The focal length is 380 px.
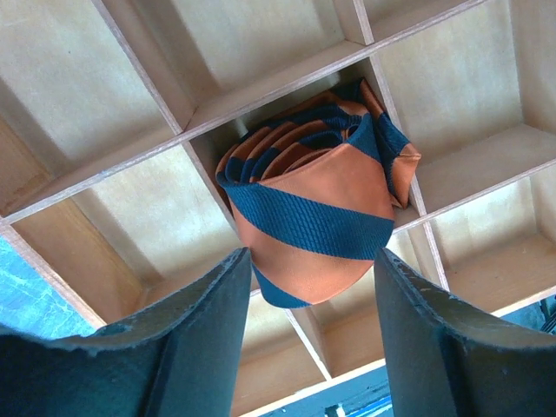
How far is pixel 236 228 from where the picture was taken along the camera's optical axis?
0.172 metres

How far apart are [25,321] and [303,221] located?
0.701 ft

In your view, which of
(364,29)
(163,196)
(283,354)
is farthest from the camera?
(283,354)

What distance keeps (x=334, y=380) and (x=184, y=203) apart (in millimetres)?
139

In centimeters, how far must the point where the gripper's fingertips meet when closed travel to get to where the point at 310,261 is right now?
0.7

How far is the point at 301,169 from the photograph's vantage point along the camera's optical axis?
0.131m

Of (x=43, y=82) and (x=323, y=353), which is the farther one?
(x=323, y=353)

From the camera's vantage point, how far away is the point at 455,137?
20.8 cm

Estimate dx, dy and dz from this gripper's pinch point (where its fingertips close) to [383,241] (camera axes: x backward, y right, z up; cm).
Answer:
(-0.8, 3.1, 0.5)

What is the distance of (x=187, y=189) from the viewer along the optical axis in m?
0.215

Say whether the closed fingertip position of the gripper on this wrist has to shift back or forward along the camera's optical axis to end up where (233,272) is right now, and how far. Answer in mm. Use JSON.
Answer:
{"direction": "back", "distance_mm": 32}

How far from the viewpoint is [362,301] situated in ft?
0.848

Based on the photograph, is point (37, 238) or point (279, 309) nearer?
point (37, 238)

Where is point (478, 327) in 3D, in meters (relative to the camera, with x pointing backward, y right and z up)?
(-0.070, 0.039, -0.023)

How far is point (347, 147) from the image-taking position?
136 millimetres

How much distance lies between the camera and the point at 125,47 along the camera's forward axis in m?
0.140

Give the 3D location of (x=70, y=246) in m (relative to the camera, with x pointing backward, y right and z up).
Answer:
(-0.197, -0.102, -0.019)

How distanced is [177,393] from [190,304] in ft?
0.079

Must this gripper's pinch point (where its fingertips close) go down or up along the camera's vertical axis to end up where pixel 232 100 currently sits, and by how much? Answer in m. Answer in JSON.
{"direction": "up", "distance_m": 0.067}

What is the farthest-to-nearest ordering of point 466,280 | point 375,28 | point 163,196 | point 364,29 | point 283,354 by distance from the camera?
point 283,354 → point 466,280 → point 163,196 → point 375,28 → point 364,29

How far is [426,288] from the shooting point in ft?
0.316

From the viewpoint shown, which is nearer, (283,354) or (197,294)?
(197,294)

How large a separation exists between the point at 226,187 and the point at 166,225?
0.090 meters

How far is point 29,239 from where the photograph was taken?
175mm

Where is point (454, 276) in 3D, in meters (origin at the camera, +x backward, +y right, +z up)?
(-0.246, 0.121, -0.047)

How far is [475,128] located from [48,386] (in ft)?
0.735

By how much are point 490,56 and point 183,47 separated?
0.516 feet
